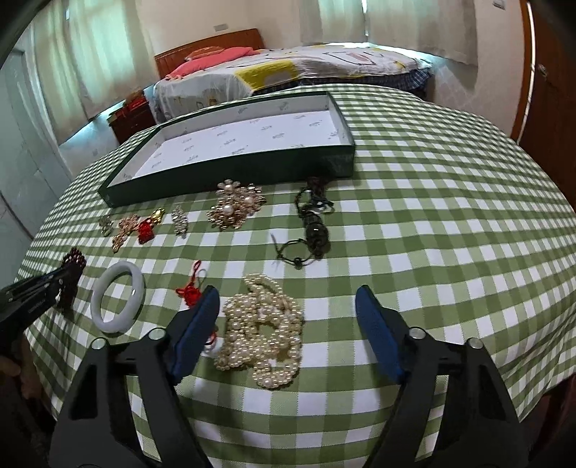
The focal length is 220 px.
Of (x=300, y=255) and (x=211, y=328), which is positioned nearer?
(x=211, y=328)

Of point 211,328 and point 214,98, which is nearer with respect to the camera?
point 211,328

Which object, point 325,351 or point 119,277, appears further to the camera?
point 119,277

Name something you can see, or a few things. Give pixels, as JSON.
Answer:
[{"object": "red knotted cord", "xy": [189, 293]}]

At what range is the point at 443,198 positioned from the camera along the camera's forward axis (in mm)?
171

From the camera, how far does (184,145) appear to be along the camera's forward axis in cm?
33.1

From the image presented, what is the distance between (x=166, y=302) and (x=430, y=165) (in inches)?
11.34

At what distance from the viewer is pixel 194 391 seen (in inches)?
3.74

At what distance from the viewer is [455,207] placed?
16.2 cm

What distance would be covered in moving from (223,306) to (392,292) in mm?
107

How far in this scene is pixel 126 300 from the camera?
14.6 centimetres

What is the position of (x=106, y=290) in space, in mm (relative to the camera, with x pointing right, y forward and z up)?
(-176, 155, -56)

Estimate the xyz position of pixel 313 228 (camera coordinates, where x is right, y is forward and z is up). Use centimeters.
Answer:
(1.7, 15.2, 0.3)

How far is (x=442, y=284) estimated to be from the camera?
0.120 m

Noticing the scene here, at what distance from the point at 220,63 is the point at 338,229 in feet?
7.521

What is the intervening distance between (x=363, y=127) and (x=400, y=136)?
55 millimetres

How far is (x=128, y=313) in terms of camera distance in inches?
5.13

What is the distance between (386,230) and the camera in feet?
0.519
